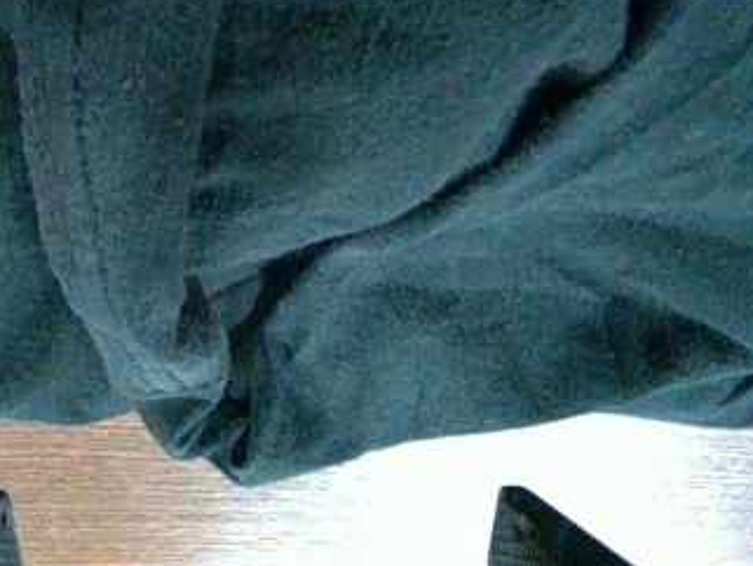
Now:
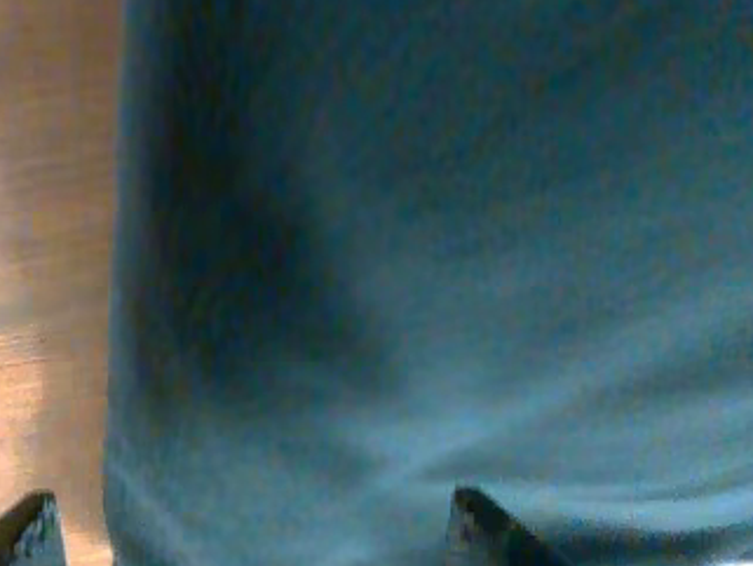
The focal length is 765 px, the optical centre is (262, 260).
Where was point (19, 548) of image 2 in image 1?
on the gripper
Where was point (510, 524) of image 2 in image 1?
on the gripper
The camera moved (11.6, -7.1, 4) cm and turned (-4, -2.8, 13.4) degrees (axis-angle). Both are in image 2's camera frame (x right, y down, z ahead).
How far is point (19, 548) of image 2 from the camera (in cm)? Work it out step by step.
In image 1: it moves with the camera, so can't triangulate
Estimated depth ≈ 7.7 cm
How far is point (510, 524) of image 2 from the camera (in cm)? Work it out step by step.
In image 1: it moves with the camera, so can't triangulate
Estimated depth ≈ 8.0 cm
